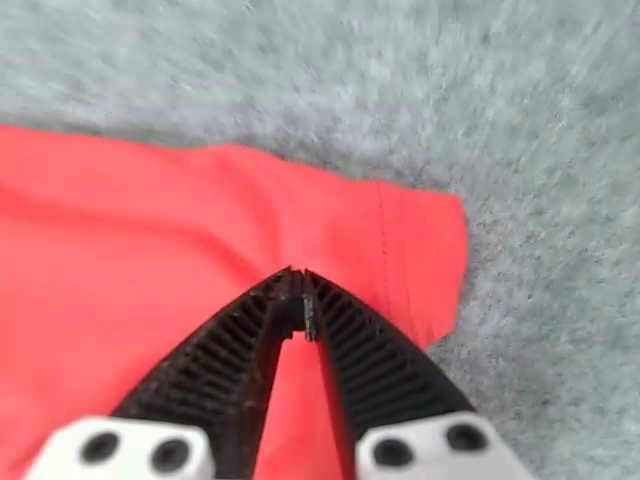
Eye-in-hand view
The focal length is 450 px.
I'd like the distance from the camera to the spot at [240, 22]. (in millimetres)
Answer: Approximately 136 mm.
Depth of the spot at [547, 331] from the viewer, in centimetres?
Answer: Close to 16.4 cm.
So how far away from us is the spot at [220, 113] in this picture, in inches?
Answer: 5.6 in, roughly.
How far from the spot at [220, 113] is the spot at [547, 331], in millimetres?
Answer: My estimate is 136 mm.
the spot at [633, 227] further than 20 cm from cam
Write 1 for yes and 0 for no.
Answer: 0
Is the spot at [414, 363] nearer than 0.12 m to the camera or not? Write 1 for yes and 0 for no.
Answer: 1
